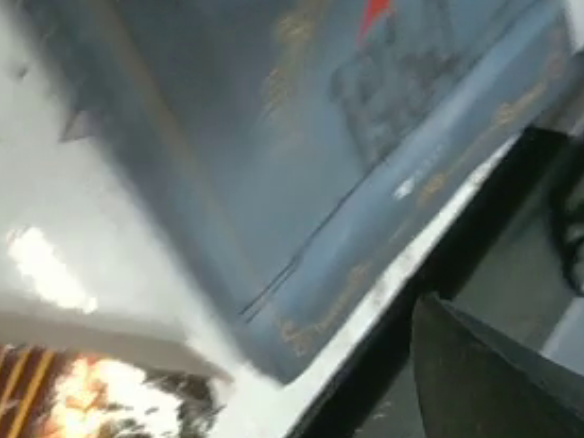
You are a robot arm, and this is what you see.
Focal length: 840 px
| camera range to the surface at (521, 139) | 14.3 in |
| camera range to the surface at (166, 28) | 6.5 in |
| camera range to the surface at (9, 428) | 6.3 in |
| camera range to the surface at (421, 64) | 9.2 in |
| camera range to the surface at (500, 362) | 4.5 in |
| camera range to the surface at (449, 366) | 5.2 in |
